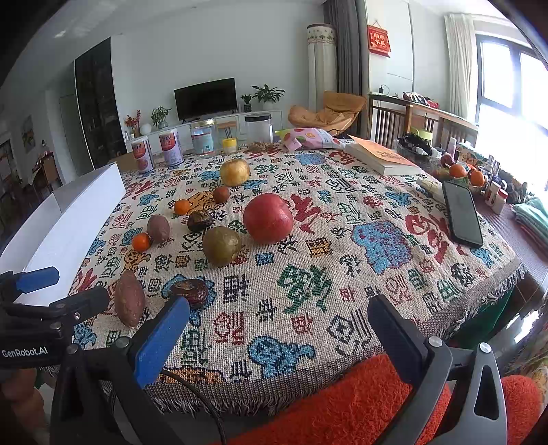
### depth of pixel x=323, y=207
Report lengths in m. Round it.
I'd say 0.36 m.

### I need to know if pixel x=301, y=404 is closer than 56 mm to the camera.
No

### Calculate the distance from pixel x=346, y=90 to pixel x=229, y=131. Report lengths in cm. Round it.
Approximately 166 cm.

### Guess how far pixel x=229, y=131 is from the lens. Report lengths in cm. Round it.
The depth is 256 cm.

